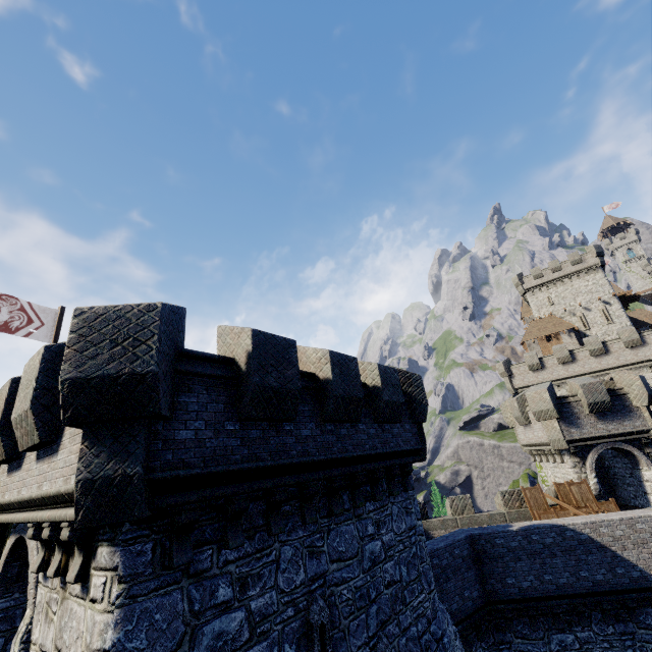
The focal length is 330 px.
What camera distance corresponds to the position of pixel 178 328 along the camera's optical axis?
604 centimetres

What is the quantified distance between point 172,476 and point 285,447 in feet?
8.26

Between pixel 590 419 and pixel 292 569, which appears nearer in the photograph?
pixel 292 569

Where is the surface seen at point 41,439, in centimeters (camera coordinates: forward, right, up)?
(578, -505, -201)

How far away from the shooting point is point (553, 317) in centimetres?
4844

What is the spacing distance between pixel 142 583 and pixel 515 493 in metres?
21.0

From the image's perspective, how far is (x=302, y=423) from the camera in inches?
301

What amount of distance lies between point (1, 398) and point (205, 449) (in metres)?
5.98

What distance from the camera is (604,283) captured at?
46.1 meters

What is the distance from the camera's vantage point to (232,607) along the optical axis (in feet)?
18.2

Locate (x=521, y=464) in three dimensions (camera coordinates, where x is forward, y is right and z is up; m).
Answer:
(67.25, 40.24, -28.48)

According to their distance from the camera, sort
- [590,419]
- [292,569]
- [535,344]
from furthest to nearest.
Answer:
[535,344]
[590,419]
[292,569]

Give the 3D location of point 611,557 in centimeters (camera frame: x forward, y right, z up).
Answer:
(1420, 1245, -1010)

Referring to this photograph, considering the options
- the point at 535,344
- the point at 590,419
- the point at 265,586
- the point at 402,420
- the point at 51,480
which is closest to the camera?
the point at 51,480

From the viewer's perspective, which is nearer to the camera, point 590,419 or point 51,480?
point 51,480

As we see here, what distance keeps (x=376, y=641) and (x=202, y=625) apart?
16.4 ft

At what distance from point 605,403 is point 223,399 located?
2337cm

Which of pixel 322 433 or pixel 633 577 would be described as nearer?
pixel 322 433

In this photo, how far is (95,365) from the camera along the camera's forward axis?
191 inches

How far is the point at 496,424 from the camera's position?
3054 inches

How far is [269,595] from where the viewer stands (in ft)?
20.1

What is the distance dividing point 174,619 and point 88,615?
1192 millimetres

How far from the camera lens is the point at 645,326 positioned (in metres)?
49.4
